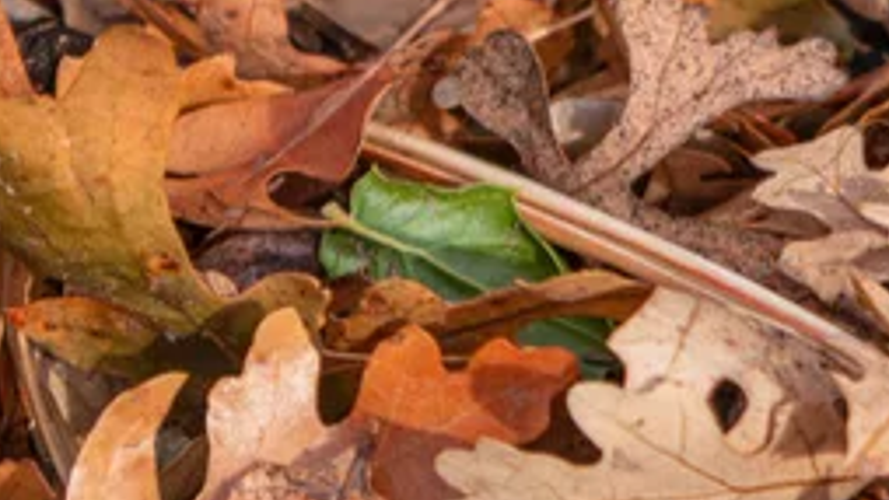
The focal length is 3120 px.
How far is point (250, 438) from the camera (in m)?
0.564
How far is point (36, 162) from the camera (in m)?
0.586
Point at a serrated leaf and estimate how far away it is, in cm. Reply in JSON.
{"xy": [1, 124], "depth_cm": 58.4}
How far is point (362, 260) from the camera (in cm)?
60.9
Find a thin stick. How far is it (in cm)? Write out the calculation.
Pixel: (617, 243)
Opposite edges: (369, 131), (880, 361)
Size in the image = √((880 - 369)² + (361 - 131)²) = 560 px
True size ≈ 10.8 cm
Depth = focal length × true size / size in the image = 3120 × 10.8 / 560 = 60.2 cm
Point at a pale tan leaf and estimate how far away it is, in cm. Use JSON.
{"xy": [663, 449], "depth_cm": 55.3}
